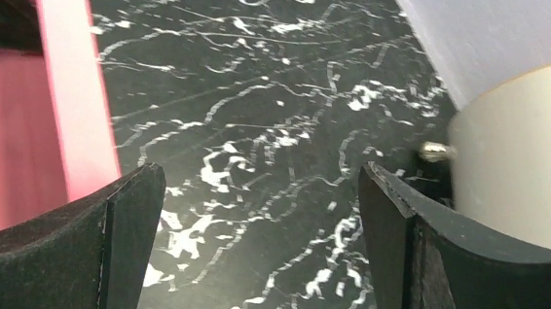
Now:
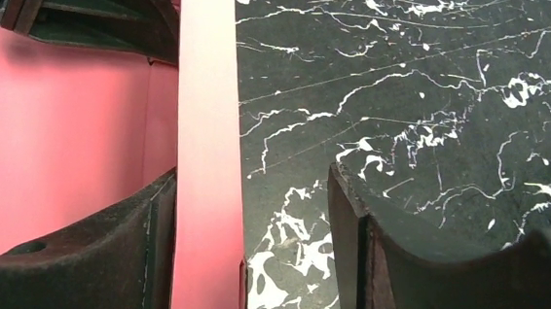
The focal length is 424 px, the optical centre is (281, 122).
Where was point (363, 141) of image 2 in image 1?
[228, 144]
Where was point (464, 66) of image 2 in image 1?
[317, 77]
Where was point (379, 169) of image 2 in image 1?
[241, 167]
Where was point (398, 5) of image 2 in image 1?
[263, 24]
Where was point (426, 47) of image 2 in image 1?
[286, 61]
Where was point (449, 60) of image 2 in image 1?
[305, 72]
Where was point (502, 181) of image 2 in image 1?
[343, 171]
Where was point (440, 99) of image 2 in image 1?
[296, 106]
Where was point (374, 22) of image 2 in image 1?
[241, 41]
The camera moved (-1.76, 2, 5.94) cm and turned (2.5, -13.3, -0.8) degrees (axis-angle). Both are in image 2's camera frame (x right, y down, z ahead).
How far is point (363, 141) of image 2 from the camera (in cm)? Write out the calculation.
Same point in image 1: (228, 144)
Lens distortion: small
Without the rotation = (228, 144) rotated by (-2.5, 13.3, 0.8) degrees = (326, 163)
Parallax in x = 326 - 363 = -37 px
Pixels from centre = 326 - 281 = 45 px
Depth = (focal length × move right - pixels from centre × move ahead) / parallax = (424 × (-1.76) - 45 × 5.94) / (-37) = (-746.24 - 267.3) / (-37) = -1013.54 / (-37) = 27.4 cm
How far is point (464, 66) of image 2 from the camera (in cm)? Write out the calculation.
Same point in image 1: (317, 77)
Lens distortion: small
Without the rotation = (317, 77) rotated by (-2.5, 13.3, 0.8) degrees = (420, 95)
Parallax in x = 420 - 464 = -44 px
Pixels from centre = 420 - 281 = 139 px
Depth = (focal length × move right - pixels from centre × move ahead) / parallax = (424 × (-1.76) - 139 × 5.94) / (-44) = (-746.24 - 825.66) / (-44) = -1571.9 / (-44) = 35.7 cm
